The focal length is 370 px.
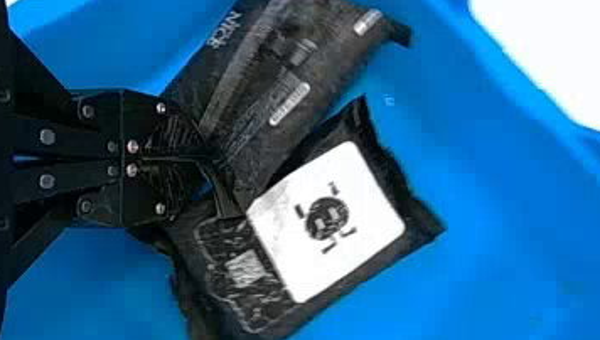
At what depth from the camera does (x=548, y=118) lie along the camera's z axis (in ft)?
0.518

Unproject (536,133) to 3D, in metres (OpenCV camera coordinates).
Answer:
(0.111, -0.017, 0.164)

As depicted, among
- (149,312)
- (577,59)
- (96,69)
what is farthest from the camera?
(577,59)

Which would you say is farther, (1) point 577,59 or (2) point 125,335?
(1) point 577,59

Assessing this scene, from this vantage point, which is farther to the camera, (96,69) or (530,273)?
(530,273)

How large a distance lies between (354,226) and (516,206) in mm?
98

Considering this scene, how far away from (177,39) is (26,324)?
16.4cm

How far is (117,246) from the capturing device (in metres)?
0.200

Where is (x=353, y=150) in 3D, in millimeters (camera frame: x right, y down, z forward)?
(29, -11, 199)

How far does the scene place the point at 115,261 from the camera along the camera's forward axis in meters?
0.200

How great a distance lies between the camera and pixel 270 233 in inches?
7.47

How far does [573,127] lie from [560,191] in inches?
1.43

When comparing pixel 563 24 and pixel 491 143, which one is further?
pixel 563 24

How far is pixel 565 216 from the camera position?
184 millimetres

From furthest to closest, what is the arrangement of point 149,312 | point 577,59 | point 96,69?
point 577,59 → point 149,312 → point 96,69

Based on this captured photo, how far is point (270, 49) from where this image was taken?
0.614ft

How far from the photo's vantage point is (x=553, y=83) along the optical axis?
0.238 meters

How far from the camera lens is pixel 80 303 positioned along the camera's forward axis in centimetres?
19.5

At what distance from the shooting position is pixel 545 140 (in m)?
0.163

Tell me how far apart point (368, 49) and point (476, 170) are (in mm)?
97

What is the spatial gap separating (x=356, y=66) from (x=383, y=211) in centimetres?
7.9

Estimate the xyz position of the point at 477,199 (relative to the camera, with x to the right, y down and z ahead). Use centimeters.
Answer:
(10.9, 1.8, 21.7)

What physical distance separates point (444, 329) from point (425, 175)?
0.089 m
